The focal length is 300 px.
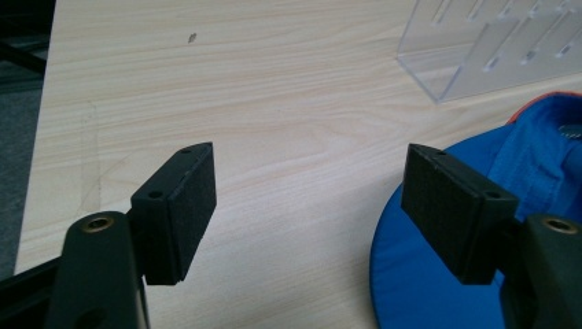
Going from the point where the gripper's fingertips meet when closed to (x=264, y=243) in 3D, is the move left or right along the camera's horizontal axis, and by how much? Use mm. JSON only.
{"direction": "left", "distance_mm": 19}

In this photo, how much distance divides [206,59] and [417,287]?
0.729 ft

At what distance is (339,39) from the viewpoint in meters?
0.281

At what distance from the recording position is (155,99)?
0.214m

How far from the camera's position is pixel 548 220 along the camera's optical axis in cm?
6.7

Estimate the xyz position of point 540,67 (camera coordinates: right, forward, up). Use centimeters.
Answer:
(20.9, 24.8, 8.1)

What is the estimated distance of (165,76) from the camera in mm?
230

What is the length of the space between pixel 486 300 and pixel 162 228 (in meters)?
0.145

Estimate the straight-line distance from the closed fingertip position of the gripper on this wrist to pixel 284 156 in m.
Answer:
0.087

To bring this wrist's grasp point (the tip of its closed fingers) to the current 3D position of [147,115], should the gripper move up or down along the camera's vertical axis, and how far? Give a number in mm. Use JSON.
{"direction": "up", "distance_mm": 29}

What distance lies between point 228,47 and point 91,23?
0.125 m

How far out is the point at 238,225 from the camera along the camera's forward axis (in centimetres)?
16.4

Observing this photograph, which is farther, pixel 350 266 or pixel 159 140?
pixel 159 140

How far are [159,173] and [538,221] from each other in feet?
0.313

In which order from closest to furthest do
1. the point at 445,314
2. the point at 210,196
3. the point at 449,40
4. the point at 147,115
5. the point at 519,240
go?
1. the point at 519,240
2. the point at 210,196
3. the point at 445,314
4. the point at 147,115
5. the point at 449,40

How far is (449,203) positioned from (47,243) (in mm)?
182

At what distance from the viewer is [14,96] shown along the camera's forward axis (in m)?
1.048

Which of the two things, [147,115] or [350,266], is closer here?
[350,266]

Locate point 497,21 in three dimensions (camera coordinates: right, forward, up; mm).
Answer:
(130, 186, 91)

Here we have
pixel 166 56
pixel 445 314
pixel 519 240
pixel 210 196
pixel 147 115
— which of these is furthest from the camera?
pixel 166 56

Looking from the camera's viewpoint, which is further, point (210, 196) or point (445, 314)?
point (445, 314)

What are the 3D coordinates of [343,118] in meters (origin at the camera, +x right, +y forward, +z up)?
(0.039, 0.219, 0.034)

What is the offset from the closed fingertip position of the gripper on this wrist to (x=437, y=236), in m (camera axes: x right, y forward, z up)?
(0.038, -0.021, -0.026)

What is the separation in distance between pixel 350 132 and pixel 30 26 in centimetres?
151.3

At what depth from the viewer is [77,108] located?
20.3 centimetres

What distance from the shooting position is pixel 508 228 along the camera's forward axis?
7.1 cm

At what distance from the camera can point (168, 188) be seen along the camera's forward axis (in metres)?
0.076
